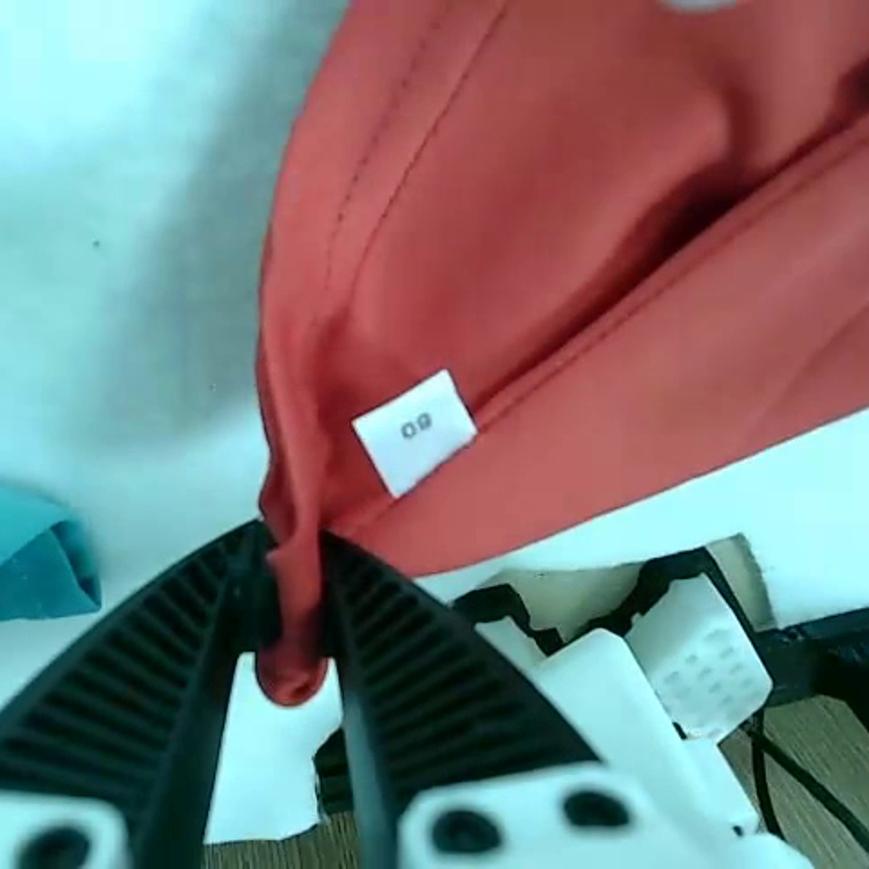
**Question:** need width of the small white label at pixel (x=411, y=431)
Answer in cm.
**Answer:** 2.0 centimeters

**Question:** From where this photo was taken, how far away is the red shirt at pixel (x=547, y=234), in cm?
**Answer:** 14.0 centimeters

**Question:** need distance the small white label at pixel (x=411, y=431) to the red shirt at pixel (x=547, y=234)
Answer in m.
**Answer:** 0.042 meters

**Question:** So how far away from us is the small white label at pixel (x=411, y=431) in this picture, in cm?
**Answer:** 15.2 centimeters

